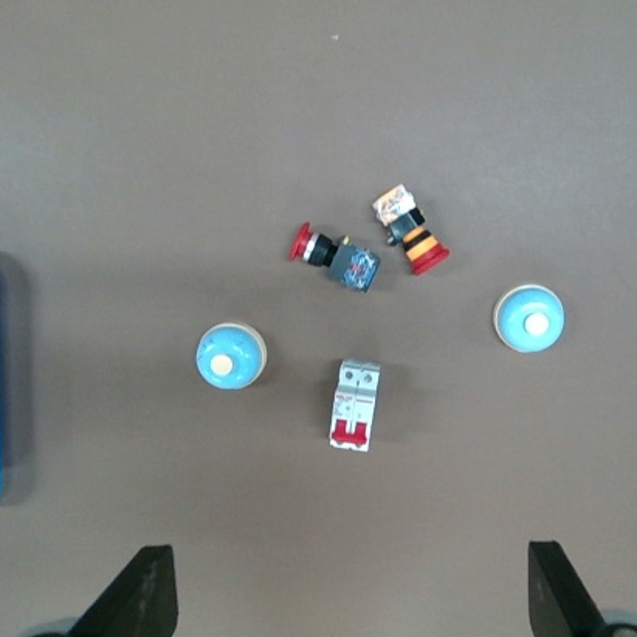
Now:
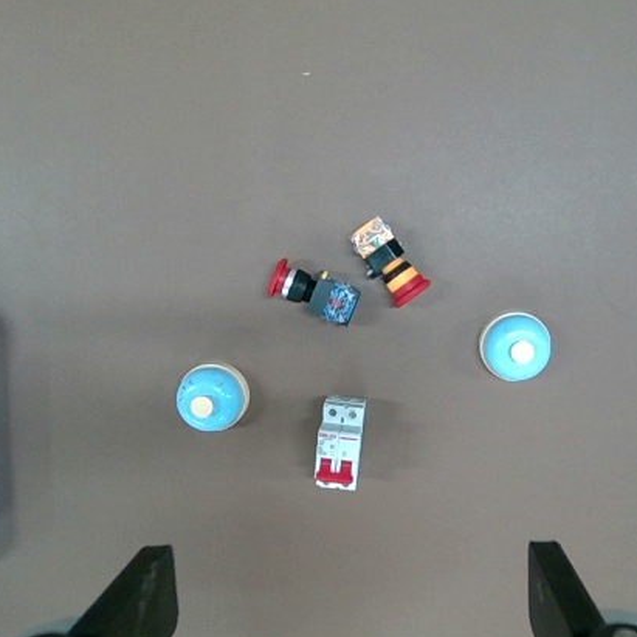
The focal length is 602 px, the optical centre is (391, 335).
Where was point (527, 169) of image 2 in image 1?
[551, 143]
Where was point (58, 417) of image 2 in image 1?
[79, 370]
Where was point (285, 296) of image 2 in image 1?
[307, 260]
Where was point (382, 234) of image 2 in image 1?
[404, 203]
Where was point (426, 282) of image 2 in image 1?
[446, 252]
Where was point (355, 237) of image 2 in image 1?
[378, 205]
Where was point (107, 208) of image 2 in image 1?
[132, 165]
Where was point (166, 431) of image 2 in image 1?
[185, 387]
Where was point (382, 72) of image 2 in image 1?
[411, 38]
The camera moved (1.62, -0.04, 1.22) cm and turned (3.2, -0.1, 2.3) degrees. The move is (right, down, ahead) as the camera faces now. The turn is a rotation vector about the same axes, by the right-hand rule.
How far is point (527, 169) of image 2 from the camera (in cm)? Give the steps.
Match in image 1: (551, 143)
Lens distortion: small
Corrected for the turn = (551, 143) rotated by (-3.2, 0.1, -2.3) degrees = (542, 173)
Parallax in x = 542 - 527 = 15 px
Pixels from centre = 542 - 391 = 151 px
Depth = (focal length * move right - pixels from centre * move ahead) / parallax = (602 * 1.62 - 151 * 1.22) / 15 = (975.24 - 184.22) / 15 = 791.02 / 15 = 52.7 cm
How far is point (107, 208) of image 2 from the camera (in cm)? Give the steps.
Match in image 1: (132, 165)
Lens distortion: small
Corrected for the turn = (132, 165) rotated by (-3.2, 0.1, -2.3) degrees = (131, 211)
Parallax in x = 131 - 107 = 24 px
Pixels from centre = 131 - 391 = -260 px
Depth = (focal length * move right - pixels from centre * move ahead) / parallax = (602 * 1.62 - (-260) * 1.22) / 24 = (975.24 - (-317.2)) / 24 = 1292.44 / 24 = 53.9 cm
